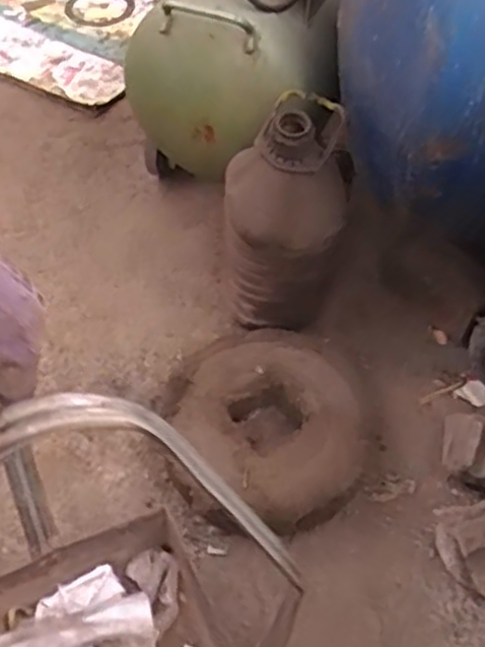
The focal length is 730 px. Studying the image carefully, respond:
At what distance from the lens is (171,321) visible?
1044 mm

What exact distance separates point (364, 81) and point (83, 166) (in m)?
0.664

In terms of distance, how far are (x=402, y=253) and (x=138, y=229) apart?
0.428 meters

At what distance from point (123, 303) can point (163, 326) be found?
0.278ft

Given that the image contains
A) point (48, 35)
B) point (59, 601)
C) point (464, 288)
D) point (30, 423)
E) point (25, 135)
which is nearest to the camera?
point (30, 423)

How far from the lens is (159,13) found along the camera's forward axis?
33.68 inches

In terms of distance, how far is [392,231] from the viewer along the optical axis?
1.007 metres

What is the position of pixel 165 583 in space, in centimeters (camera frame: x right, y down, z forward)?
(-7.9, 26.7, 77.1)

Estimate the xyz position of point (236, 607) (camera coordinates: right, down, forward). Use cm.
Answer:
(-0.6, 30.0, 79.5)

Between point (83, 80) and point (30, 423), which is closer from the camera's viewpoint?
point (30, 423)

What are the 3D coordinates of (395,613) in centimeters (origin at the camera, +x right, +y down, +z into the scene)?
(16.2, 30.7, 79.8)

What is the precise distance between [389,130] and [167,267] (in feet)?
1.618

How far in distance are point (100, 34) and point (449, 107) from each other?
105.6 cm

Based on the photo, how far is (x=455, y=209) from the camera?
0.730m

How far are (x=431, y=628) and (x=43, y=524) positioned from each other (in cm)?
41.8

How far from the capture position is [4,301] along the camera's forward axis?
356 millimetres

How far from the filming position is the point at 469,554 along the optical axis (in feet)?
2.500

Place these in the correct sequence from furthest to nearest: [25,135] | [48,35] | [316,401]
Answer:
[48,35] → [25,135] → [316,401]

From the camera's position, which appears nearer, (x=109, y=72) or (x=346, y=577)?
(x=346, y=577)

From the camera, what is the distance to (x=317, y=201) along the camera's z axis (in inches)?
31.86

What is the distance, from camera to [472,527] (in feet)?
2.554

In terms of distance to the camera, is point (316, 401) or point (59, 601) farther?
point (316, 401)

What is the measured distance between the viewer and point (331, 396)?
2.919 ft
